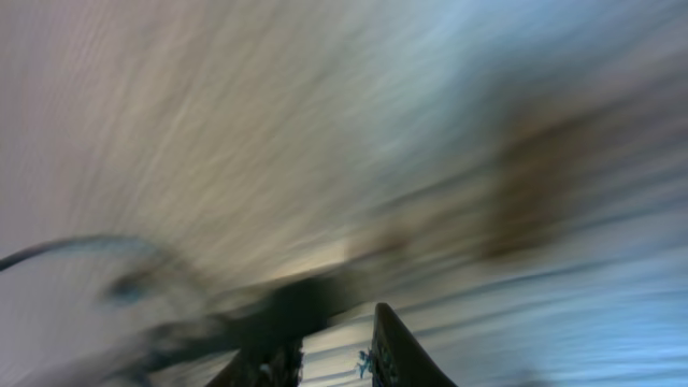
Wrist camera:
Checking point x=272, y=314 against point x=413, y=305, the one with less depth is point x=413, y=305.
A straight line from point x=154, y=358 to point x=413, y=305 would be 17 centimetres long.
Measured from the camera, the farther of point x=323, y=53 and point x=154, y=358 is point x=154, y=358.
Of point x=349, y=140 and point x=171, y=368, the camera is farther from point x=171, y=368.
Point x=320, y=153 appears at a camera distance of 12 centimetres.
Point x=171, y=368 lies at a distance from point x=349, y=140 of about 18 centimetres.
